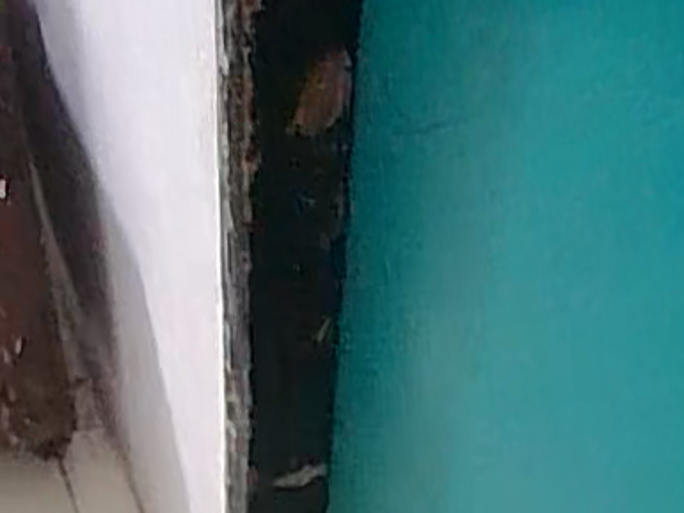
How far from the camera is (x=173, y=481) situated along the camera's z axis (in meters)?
1.558

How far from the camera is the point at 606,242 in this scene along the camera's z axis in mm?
791

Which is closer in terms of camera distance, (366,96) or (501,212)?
(366,96)

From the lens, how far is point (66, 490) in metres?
1.657

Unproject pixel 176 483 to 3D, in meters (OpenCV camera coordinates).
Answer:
(-0.224, 0.307, 1.558)

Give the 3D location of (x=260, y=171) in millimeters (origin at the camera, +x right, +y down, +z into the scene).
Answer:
(-56, -59, 784)

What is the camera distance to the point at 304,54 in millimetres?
698

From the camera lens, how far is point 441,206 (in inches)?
31.03

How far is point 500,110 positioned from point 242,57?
0.531 ft

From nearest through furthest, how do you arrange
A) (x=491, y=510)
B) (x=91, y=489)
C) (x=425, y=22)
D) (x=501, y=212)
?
(x=425, y=22) → (x=501, y=212) → (x=491, y=510) → (x=91, y=489)

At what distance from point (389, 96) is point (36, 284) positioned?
2.483 ft

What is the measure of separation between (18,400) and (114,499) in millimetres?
267

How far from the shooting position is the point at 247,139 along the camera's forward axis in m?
0.759

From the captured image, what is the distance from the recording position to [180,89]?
1471mm

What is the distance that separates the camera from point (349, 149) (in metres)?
0.765

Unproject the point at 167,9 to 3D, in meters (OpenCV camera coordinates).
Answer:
(-0.199, -0.282, 1.282)

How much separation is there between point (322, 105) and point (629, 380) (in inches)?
13.09

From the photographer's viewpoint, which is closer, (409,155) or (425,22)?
(425,22)

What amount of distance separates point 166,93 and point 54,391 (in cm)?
41.6

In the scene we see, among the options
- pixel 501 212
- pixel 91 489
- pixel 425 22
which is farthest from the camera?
pixel 91 489

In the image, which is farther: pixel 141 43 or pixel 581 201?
pixel 141 43

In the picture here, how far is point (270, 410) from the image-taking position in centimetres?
92.3

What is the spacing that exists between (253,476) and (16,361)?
0.537 m
